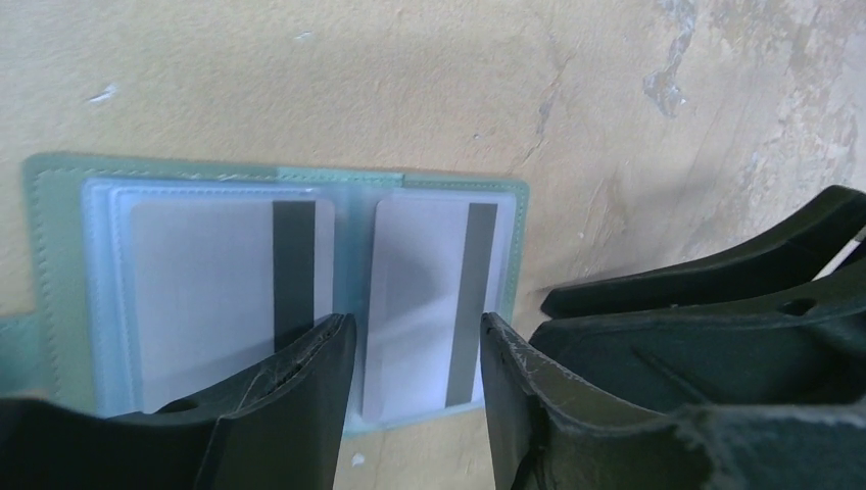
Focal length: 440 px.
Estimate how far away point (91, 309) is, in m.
0.120
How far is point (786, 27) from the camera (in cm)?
26.7
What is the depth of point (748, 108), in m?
0.267
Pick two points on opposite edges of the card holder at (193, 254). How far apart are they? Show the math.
Physical size ≈ 16.4 cm
Opposite edges: (38, 279), (511, 312)
Size in pixels = √((511 - 38)² + (312 - 279)²) = 474 px
